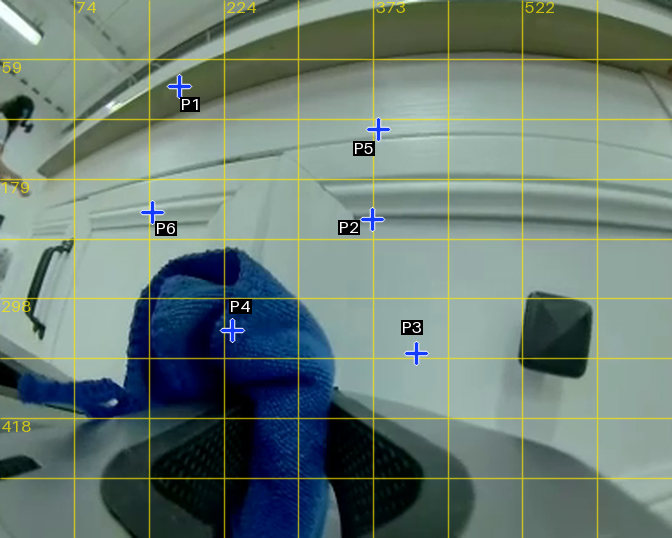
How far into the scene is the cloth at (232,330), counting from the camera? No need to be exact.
8 cm
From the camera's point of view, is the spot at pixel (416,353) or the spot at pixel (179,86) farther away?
the spot at pixel (179,86)
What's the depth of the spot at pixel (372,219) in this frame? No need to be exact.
14 cm
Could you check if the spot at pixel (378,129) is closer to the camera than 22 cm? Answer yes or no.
yes
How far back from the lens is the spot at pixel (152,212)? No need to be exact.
19 cm
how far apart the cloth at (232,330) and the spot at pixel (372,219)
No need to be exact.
9 cm
